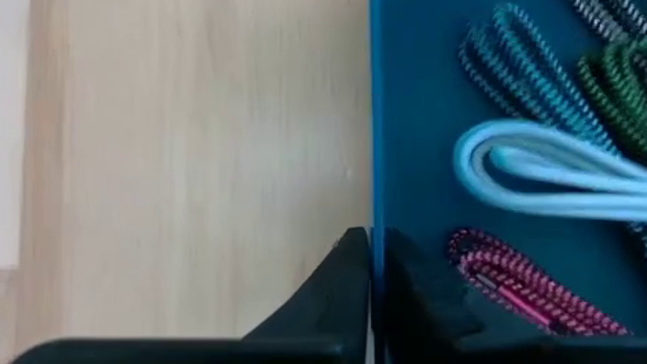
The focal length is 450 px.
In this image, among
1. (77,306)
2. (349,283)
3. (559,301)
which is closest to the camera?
(349,283)

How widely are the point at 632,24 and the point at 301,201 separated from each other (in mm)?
121

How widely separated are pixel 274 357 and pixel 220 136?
126mm

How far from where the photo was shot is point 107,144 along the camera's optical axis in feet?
0.504

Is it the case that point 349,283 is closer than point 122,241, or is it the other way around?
point 349,283

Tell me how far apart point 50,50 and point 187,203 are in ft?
0.242

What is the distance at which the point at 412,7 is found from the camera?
0.490 feet

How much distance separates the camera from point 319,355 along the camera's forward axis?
0.035 metres

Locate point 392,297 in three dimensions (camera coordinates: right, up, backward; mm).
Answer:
(14, -23, -89)

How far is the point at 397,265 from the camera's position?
0.283 feet

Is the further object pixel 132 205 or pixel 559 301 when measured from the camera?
pixel 132 205

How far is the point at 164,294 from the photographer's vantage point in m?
0.150

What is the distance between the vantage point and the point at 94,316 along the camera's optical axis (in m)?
0.149

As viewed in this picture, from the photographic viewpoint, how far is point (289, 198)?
5.95 inches

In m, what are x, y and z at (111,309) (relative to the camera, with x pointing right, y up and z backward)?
(-0.070, -0.042, -0.149)

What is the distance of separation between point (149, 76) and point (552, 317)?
0.151m

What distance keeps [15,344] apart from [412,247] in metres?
0.138

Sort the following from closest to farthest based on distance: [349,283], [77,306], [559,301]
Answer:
[349,283] → [559,301] → [77,306]

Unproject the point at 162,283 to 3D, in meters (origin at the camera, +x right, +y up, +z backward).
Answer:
(-0.053, -0.034, -0.150)

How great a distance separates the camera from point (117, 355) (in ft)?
0.114

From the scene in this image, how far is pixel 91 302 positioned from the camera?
5.90 inches

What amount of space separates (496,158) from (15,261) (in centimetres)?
15.9

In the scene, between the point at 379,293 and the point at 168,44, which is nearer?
the point at 379,293
